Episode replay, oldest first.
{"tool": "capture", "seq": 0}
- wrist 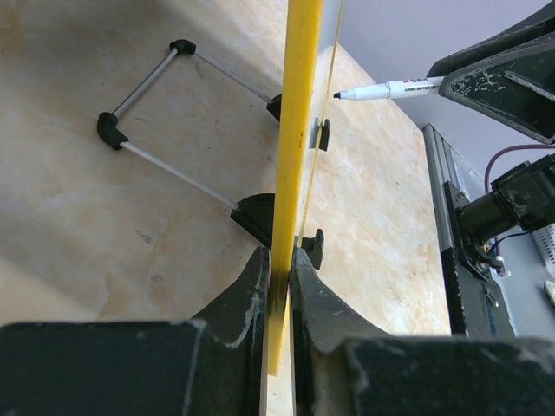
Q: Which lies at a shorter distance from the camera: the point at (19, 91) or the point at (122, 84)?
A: The point at (19, 91) is nearer the lens.
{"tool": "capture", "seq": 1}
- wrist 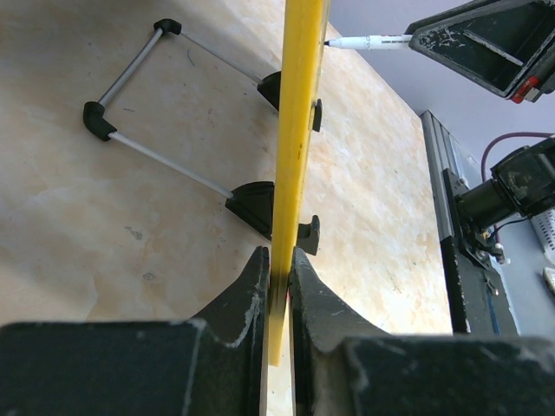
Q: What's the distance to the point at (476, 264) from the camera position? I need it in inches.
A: Roughly 19.8 inches.
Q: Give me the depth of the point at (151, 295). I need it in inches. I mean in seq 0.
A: 7.7 inches.
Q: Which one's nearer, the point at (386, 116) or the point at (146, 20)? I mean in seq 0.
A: The nearer one is the point at (146, 20).
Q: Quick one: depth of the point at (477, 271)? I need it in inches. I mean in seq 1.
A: Roughly 19.4 inches.
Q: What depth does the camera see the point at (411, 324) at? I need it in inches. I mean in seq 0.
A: Its depth is about 13.8 inches.
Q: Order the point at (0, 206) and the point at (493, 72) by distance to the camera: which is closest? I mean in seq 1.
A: It looks like the point at (0, 206) is nearer.
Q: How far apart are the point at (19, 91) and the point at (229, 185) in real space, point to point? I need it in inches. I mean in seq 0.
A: Around 5.5 inches.
